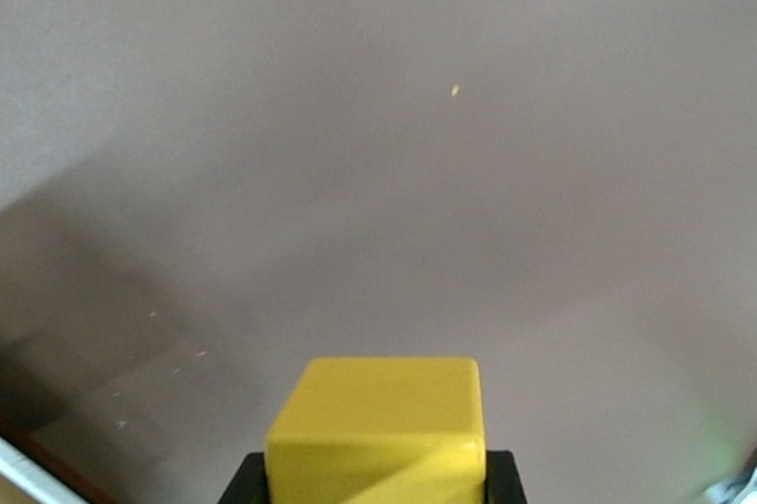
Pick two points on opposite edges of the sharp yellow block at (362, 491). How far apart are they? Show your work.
Real size ≈ 4.7 cm
Opposite edges: (271, 491), (482, 491)
Apparent size = 482 - 271 = 211 px
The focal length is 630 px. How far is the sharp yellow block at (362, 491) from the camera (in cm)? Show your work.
Depth = focal length * real size / apparent size = 630 * 4.7 / 211 = 14.0 cm
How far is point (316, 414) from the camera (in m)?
0.147
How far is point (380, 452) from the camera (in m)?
0.136
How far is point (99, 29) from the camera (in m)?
0.416
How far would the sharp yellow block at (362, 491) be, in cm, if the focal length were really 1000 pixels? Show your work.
Depth = focal length * real size / apparent size = 1000 * 4.7 / 211 = 22.3 cm
